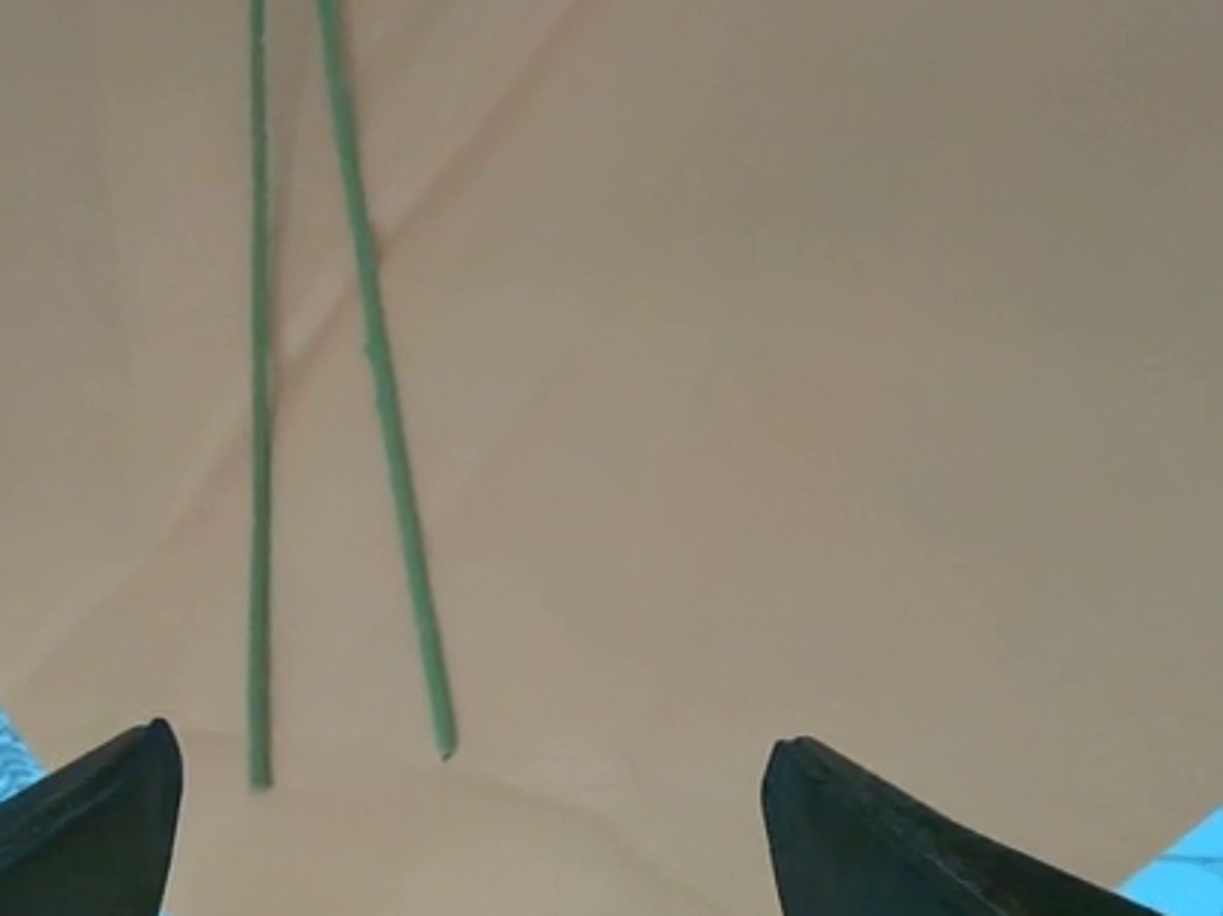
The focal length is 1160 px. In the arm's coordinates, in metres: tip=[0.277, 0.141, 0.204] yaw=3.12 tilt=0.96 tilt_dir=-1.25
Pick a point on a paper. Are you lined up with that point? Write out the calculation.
Paper: at (903, 296)
Spot straight below the gripper: (777, 688)
Error right in the image ~ 0.034 m
Error up in the image ~ 0.105 m
Image right, in the arm's axes = (cos(yaw), sin(yaw)) = (cos(3.12), sin(3.12)) = (-1.000, 0.022)
Image up, in the arm's axes = (-sin(yaw), cos(yaw)) = (-0.022, -1.000)
Move = error right * image right + error up * image up = 0.034 * (-1.000, 0.022) + 0.105 * (-0.022, -1.000) = (-0.036, -0.104) m
Goal = tip + move = (0.277, 0.141) + (-0.036, -0.104) = (0.241, 0.037) m
Length of the move = sqrt((-0.036)**2 + (-0.104)**2) = 0.110 m
Lined up (within 0.02 m)? 0.110 >= 0.02, so no
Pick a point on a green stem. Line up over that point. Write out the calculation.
Green stem: at (361, 237)
Spot straight below the gripper: (777, 688)
Error right in the image ~ -0.130 m
Error up in the image ~ 0.141 m
Image right, in the arm's axes = (cos(yaw), sin(yaw)) = (cos(3.12), sin(3.12)) = (-1.000, 0.022)
Image up, in the arm's axes = (-sin(yaw), cos(yaw)) = (-0.022, -1.000)
Move = error right * image right + error up * image up = -0.130 * (-1.000, 0.022) + 0.141 * (-0.022, -1.000) = (0.127, -0.144) m
Goal = tip + move = (0.277, 0.141) + (0.127, -0.144) = (0.404, -0.003) m
Length of the move = sqrt(0.127**2 + (-0.144)**2) = 0.192 m
Already lined up (within 0.02 m)? 0.192 >= 0.02, so no
